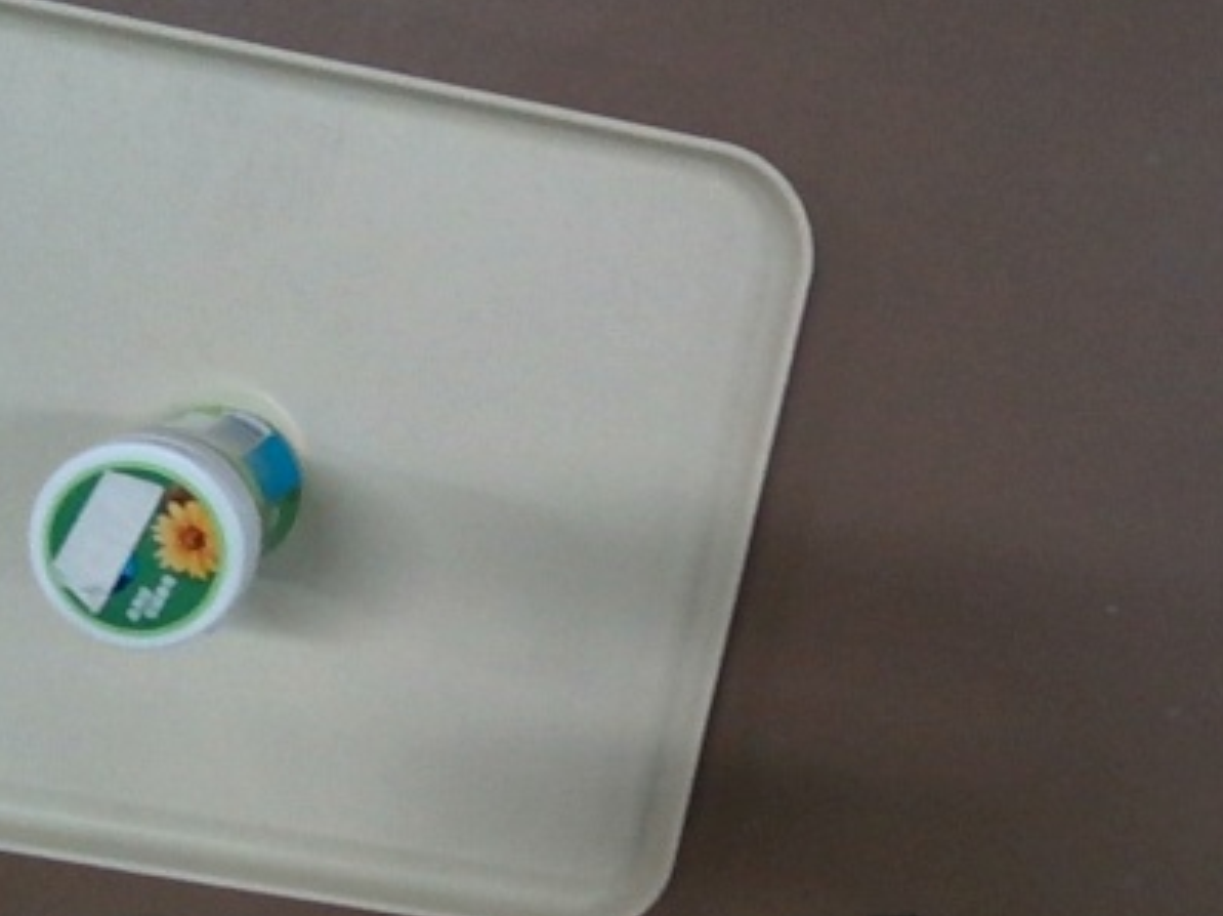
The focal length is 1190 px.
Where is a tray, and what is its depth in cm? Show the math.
Location: (520, 394)
Opposite edges: (43, 855), (217, 40)
Span in pixels = sqrt((217 - 43)**2 + (855 - 40)**2) = 833 px
Actual span ~ 27.3 cm
Distance from the camera = focal length * actual span / span in pixels = 1190 * 27.3 / 833 = 39.0 cm
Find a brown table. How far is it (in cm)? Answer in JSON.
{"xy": [1199, 241], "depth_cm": 37.6}
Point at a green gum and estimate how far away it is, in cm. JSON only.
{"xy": [152, 539], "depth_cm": 29.5}
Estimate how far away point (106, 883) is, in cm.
40.8
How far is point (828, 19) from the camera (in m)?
0.356
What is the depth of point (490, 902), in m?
0.414
